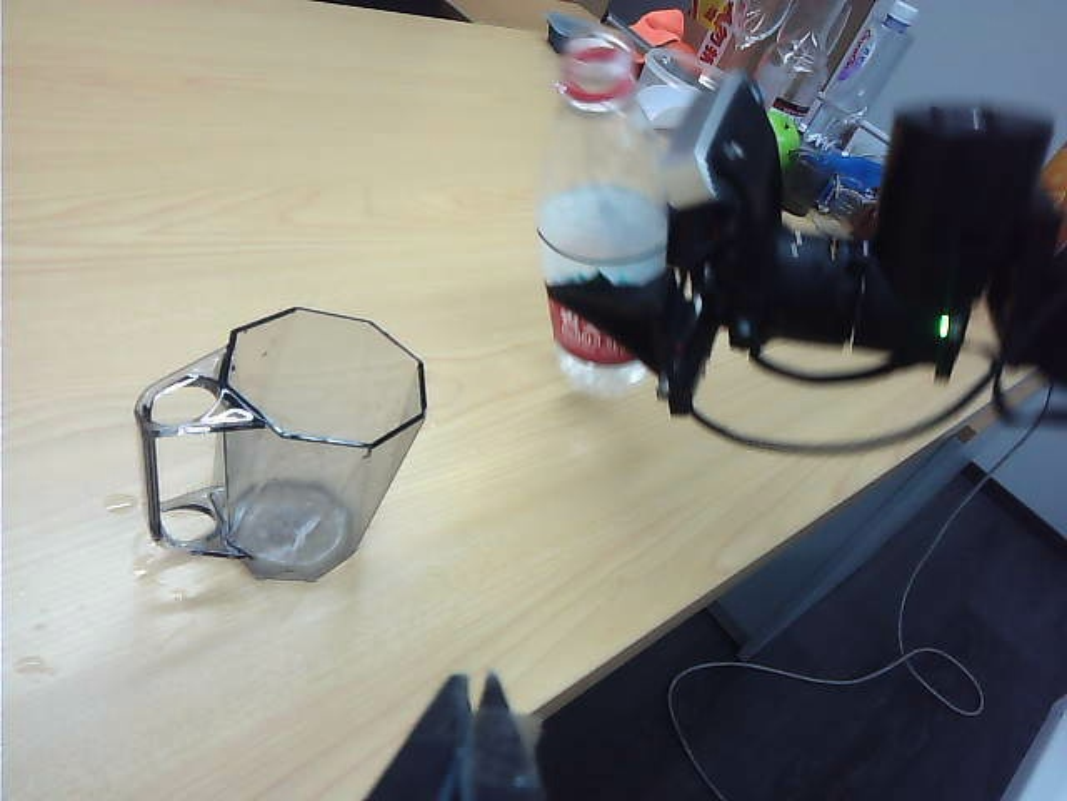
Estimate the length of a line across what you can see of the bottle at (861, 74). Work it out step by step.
Actual size ≈ 6.6 cm
Edge pixels: (842, 62), (881, 87)
Size in pixels = √((881 - 842)² + (87 - 62)²) = 46 px
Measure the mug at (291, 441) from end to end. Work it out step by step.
Actual size ≈ 9.6 cm
Edge pixels: (144, 392), (392, 475)
Size in pixels = √((392 - 144)² + (475 - 392)²) = 262 px
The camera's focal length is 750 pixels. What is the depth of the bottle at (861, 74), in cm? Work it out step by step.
Distance from the camera = focal length · actual size / size in pixels = 750 · 6.6 / 46 = 107.6 cm
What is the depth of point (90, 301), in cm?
42.3
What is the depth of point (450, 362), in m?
0.499
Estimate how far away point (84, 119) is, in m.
0.543
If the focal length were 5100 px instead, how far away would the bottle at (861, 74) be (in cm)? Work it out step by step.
Distance from the camera = focal length · actual size / size in pixels = 5100 · 6.6 / 46 = 731.7 cm
